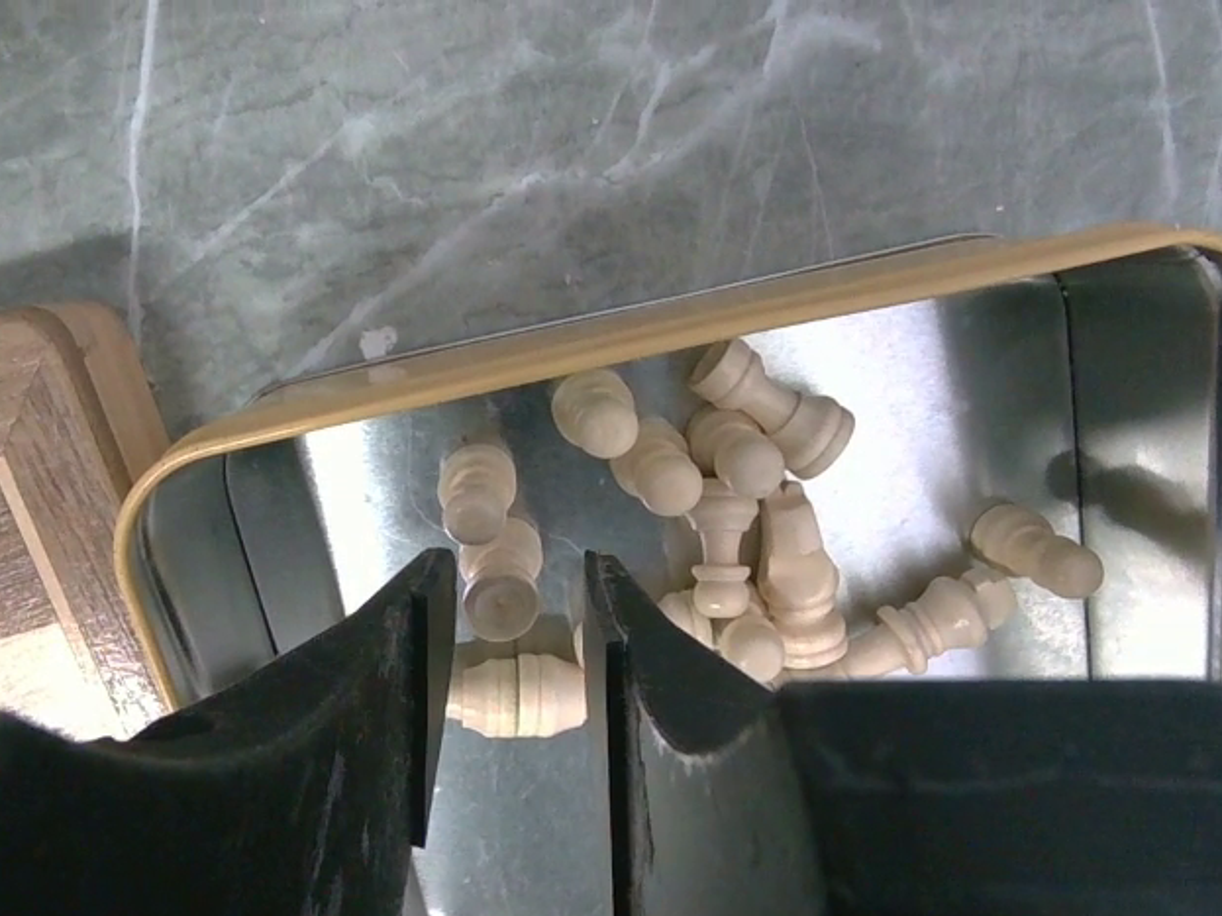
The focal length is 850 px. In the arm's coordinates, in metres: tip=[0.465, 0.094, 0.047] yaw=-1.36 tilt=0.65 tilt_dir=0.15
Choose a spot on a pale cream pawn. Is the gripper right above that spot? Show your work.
Pale cream pawn: at (1017, 540)
Spot straight below the gripper: (518, 551)
Error right in the image ≈ 0.105 m
Error up in the image ≈ -0.003 m
Image right, in the arm's axes = (cos(yaw), sin(yaw)) = (cos(-1.36), sin(-1.36)) = (0.209, -0.978)
Image up, in the arm's axes = (-sin(yaw), cos(yaw)) = (0.978, 0.209)
Move = error right × image right + error up × image up = 0.105 × (0.209, -0.978) + (-0.003) × (0.978, 0.209) = (0.019, -0.103) m
Target = tip + move = (0.465, 0.094) + (0.019, -0.103) = (0.484, -0.009) m
Length of the move = √(0.019² + (-0.103)²) = 0.105 m
Lined up (within 0.02 m)? 0.105 ≥ 0.02, so no
